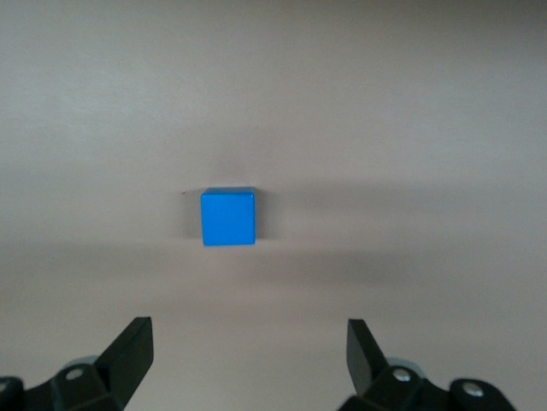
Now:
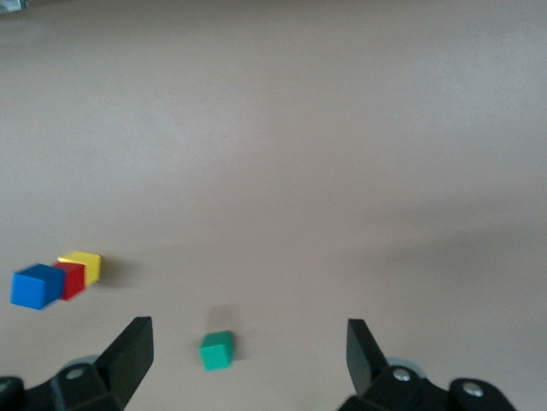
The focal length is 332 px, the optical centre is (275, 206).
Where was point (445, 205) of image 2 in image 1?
[480, 351]
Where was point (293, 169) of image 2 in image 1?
[281, 266]
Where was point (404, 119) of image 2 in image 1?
[460, 226]
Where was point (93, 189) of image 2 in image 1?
out of view
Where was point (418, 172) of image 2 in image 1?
[457, 302]
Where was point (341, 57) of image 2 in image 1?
[395, 113]
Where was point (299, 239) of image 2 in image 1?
[267, 366]
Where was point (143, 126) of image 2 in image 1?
[38, 143]
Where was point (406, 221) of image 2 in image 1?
[423, 364]
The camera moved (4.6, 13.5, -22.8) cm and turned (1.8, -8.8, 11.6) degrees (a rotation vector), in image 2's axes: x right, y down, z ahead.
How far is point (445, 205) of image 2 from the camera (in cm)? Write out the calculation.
Match in image 1: (480, 351)
Lens distortion: small
With the camera's turn undone = (480, 351) rotated by (-1.8, 8.8, -11.6) degrees = (593, 327)
Disparity in x = 593 − 445 = 148 px
Pixels from centre = 593 − 275 = 318 px
Depth = (focal length × move right − pixels from centre × move ahead) ÷ disparity = (332 × 4.6 − 318 × (-22.8)) ÷ 148 = (1527.2 − (-7250.4)) ÷ 148 = 8777.6 ÷ 148 = 59.3 cm
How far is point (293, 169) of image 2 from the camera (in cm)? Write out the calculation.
Match in image 1: (281, 266)
Lens distortion: small
With the camera's turn undone = (281, 266) rotated by (-1.8, 8.8, -11.6) degrees = (346, 270)
Disparity in y = 270 − 169 = 101 px
Pixels from centre = 270 − 206 = 64 px
Depth = (focal length × move down − pixels from centre × move ahead) ÷ disparity = (332 × 13.5 − 64 × (-22.8)) ÷ 101 = (4482 − (-1459.2)) ÷ 101 = 5941.2 ÷ 101 = 58.8 cm
